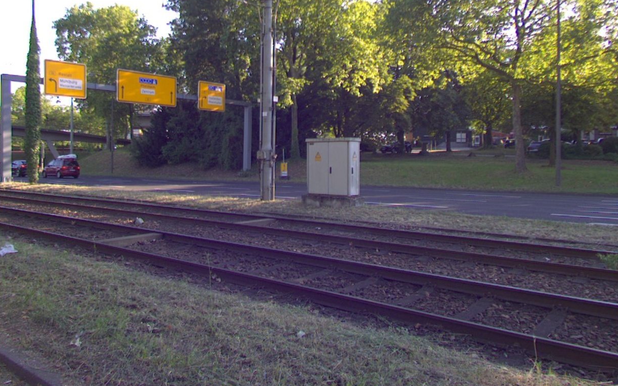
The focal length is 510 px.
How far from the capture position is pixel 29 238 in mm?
9390

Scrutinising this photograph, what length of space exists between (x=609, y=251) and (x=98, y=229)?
931cm

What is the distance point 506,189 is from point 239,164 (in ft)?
74.9

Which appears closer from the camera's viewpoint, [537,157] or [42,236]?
[42,236]

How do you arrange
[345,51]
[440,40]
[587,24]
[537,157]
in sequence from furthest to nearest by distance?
1. [537,157]
2. [345,51]
3. [440,40]
4. [587,24]

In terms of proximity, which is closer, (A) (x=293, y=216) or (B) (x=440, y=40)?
(A) (x=293, y=216)

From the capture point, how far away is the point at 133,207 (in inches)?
610

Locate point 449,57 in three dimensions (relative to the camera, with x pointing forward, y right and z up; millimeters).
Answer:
(32561, 8859, 8380)

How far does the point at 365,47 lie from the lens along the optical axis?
1348 inches

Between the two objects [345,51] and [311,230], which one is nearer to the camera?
[311,230]

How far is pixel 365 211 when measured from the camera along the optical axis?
1249 centimetres

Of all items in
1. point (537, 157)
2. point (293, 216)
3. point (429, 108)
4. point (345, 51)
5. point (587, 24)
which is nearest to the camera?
point (293, 216)

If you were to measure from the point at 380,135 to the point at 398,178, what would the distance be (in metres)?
10.0

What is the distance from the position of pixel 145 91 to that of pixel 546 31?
23346mm

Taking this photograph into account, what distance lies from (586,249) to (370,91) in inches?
1431

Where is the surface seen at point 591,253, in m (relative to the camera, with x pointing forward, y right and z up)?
(8.33, 4.29, -0.88)

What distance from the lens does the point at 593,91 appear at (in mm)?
33017

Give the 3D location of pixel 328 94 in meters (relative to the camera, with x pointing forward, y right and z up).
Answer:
(40.53, 1.55, 7.75)

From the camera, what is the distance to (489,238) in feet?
32.3

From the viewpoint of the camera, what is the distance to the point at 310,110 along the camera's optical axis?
43481mm

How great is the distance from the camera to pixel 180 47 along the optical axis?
46.9 m

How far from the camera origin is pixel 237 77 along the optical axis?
162 feet

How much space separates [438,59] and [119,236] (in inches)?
1050
